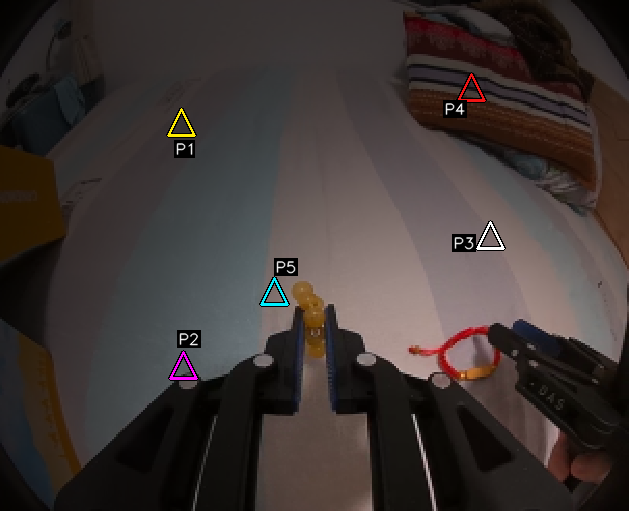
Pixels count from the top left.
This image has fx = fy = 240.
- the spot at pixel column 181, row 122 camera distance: 42.6 centimetres
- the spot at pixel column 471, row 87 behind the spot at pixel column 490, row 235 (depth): 13.4 centimetres
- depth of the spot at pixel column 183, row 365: 14.3 centimetres
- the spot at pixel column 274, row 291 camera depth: 19.2 centimetres
